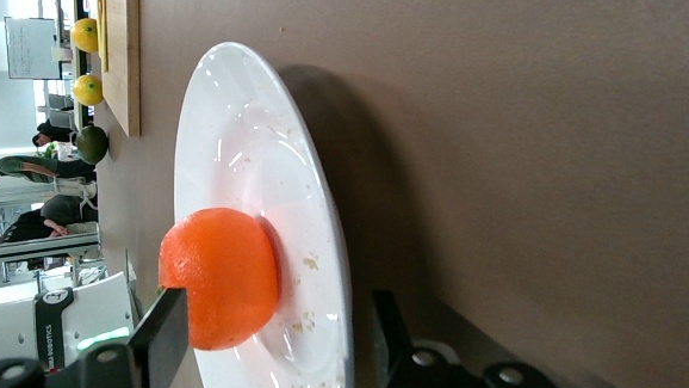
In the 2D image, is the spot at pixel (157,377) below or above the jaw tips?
below

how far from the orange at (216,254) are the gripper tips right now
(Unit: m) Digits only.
0.075

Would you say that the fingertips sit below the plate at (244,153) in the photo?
yes

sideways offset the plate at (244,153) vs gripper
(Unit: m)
0.027 left

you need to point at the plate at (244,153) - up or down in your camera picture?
up

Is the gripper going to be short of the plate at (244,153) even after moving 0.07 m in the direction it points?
yes

